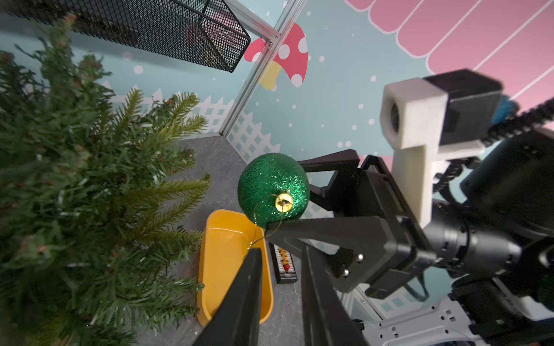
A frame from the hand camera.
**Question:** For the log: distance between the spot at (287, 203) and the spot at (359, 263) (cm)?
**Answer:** 6.0

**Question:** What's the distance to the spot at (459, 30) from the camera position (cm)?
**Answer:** 48.5

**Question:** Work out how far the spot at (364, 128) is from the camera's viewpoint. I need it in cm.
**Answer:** 63.0

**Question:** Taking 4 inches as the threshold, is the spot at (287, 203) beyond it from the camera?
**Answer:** Yes.

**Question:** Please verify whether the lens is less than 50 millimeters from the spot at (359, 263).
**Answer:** No.

